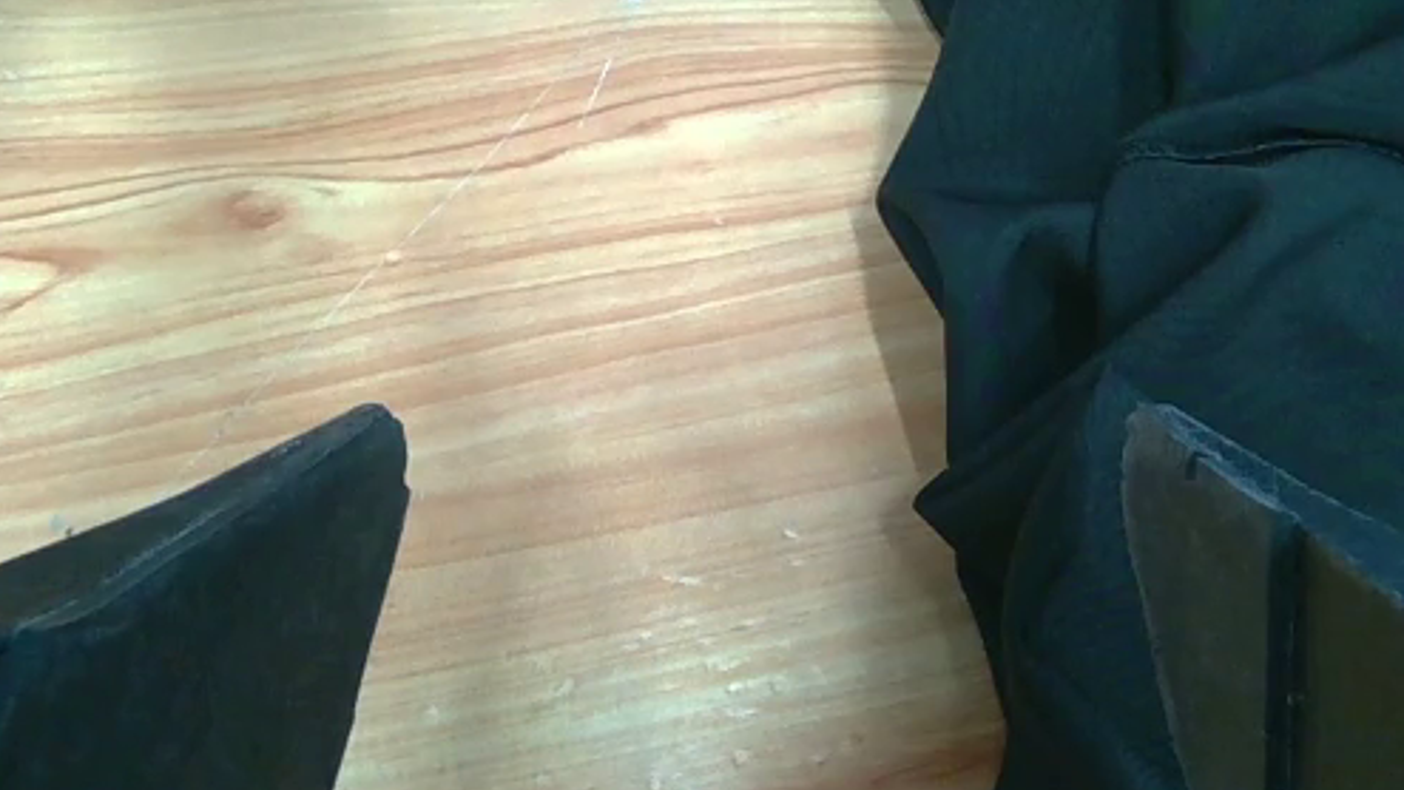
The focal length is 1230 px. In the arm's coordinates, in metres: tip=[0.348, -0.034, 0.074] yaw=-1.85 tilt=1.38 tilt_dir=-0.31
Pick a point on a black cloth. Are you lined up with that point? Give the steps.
Black cloth: pixel (1294, 200)
Going straight down, the gripper lands at: (703, 570)
Offset right in the image: about 0.081 m
Offset up in the image: about 0.046 m
Image right, in the arm's axes = (cos(yaw), sin(yaw)) = (cos(-1.85), sin(-1.85)) = (-0.276, -0.961)
Image up, in the arm's axes = (-sin(yaw), cos(yaw)) = (0.961, -0.276)
Move = offset right * image right + offset up * image up = 0.081 * (-0.276, -0.961) + 0.046 * (0.961, -0.276) = (0.022, -0.091) m
Goal = tip + move = (0.348, -0.034) + (0.022, -0.091) = (0.370, -0.125) m
Length of the move = sqrt(0.022^2 + (-0.091)^2) = 0.094 m
Lined up (within 0.02 m)? 0.094 >= 0.02, so no
